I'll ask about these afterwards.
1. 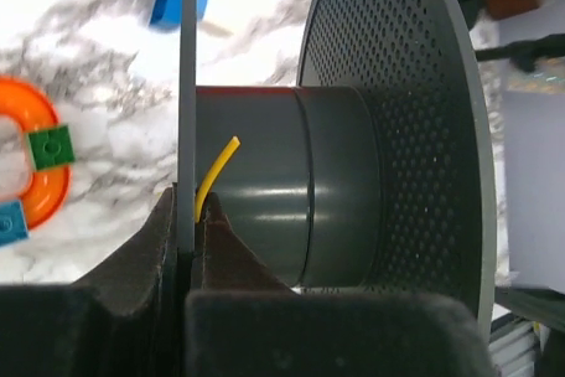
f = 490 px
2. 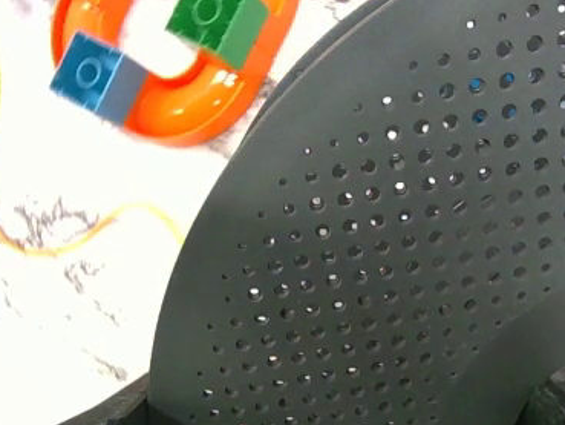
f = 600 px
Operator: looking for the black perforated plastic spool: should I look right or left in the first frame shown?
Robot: right
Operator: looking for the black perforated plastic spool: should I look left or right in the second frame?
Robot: right
